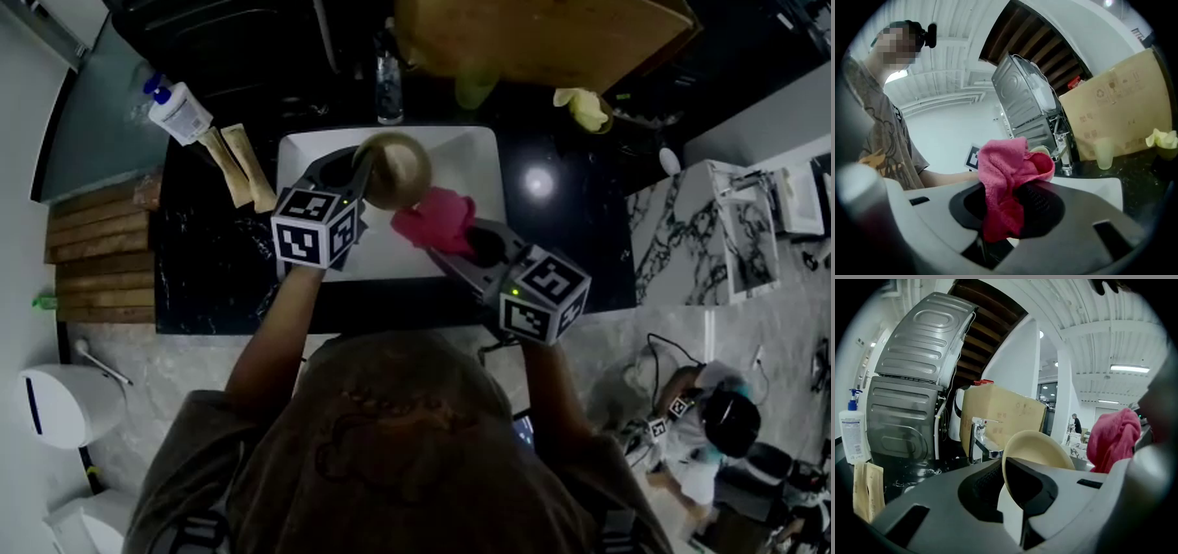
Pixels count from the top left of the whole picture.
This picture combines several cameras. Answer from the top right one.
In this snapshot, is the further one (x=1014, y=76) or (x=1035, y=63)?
(x=1035, y=63)

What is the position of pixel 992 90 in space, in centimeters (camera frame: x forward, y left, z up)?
(222.0, 43.8, 135.3)

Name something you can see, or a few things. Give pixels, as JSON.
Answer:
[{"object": "pale cup", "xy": [1104, 151]}]

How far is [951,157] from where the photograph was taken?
1.744 m

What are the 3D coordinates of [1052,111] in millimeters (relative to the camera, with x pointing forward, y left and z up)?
(702, -435, 228)

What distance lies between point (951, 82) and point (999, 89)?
1.529 metres

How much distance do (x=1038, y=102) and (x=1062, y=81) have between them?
5.011ft

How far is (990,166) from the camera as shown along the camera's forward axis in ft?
0.286

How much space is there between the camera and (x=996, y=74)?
918mm

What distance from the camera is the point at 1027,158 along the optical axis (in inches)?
3.99

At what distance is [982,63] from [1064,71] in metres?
1.642

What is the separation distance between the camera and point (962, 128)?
203.5cm

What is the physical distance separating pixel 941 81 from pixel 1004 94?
167.6 cm

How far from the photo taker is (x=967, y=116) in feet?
7.134

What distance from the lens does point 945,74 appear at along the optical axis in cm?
121.6

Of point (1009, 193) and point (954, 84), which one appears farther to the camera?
point (954, 84)

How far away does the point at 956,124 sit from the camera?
6.453 ft

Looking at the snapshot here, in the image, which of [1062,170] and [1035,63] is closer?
[1062,170]
